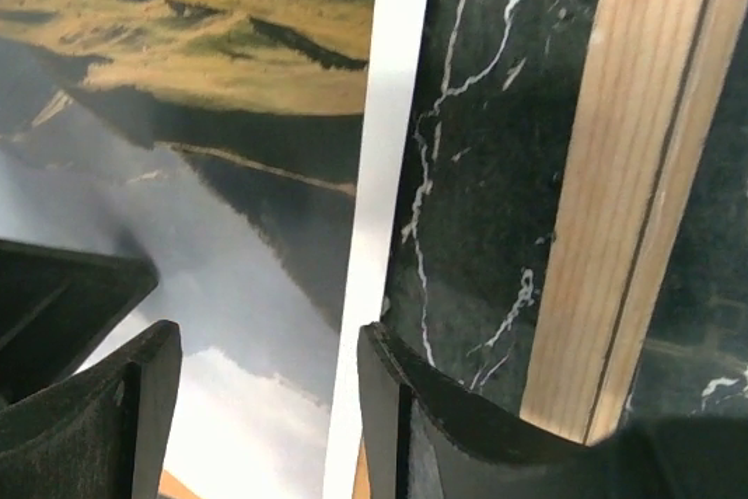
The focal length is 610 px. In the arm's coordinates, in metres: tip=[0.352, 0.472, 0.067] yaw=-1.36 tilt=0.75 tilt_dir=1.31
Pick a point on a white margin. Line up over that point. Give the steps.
White margin: pixel (380, 167)
Going straight down, the gripper lands at: (355, 270)
Error right in the picture ≈ 0.006 m
Error up in the picture ≈ 0.033 m
Picture right, in the arm's axes = (cos(yaw), sin(yaw)) = (cos(-1.36), sin(-1.36)) = (0.209, -0.978)
Picture up, in the arm's axes = (-sin(yaw), cos(yaw)) = (0.978, 0.209)
Move = error right × picture right + error up × picture up = 0.006 × (0.209, -0.978) + 0.033 × (0.978, 0.209) = (0.034, 0.001) m
New position = tip + move = (0.352, 0.472) + (0.034, 0.001) = (0.386, 0.473) m
Length of the move = √(0.034² + 0.001²) = 0.034 m
Lined up before moving (within 0.02 m)? 0.034 ≥ 0.02, so no
